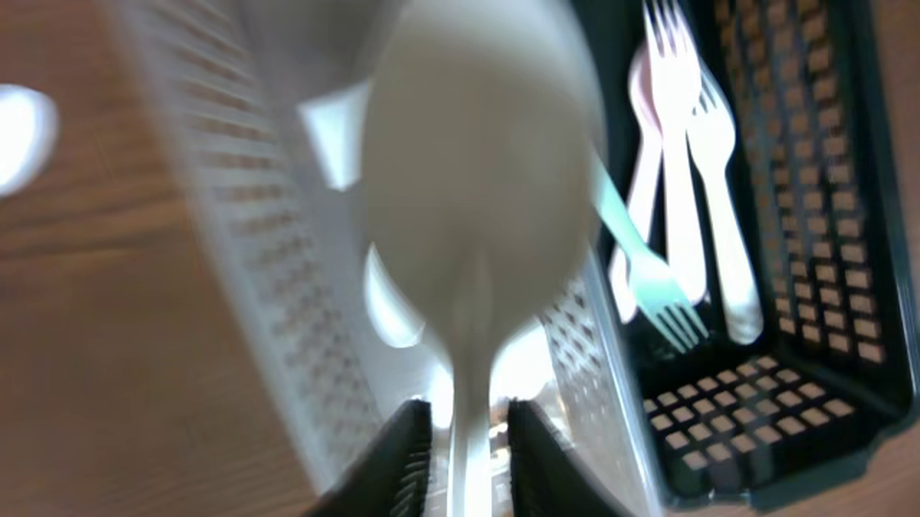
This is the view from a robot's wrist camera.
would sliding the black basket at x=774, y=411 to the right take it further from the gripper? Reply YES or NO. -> YES
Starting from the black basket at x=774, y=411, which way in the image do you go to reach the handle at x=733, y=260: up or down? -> up
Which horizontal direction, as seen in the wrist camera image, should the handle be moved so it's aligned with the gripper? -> left
